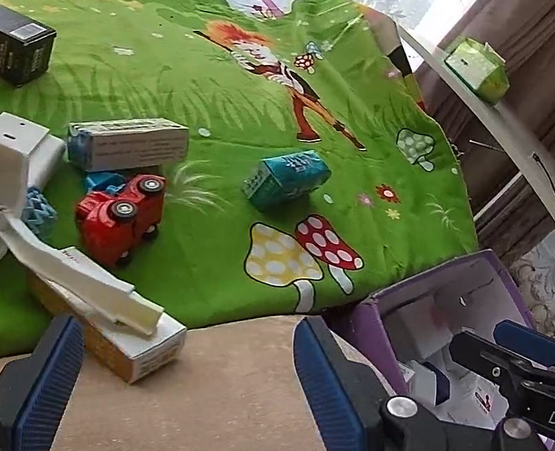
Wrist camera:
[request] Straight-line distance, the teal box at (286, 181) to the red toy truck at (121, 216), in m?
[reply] Approx. 0.136m
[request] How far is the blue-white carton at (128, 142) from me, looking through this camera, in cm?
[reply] Approx. 23.7cm
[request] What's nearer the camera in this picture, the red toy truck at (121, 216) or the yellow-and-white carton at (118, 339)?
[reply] The yellow-and-white carton
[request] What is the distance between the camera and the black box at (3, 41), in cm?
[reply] Approx. 23.3cm
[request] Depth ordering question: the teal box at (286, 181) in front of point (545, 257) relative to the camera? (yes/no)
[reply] Yes
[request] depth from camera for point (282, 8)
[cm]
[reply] Approx. 63.5cm
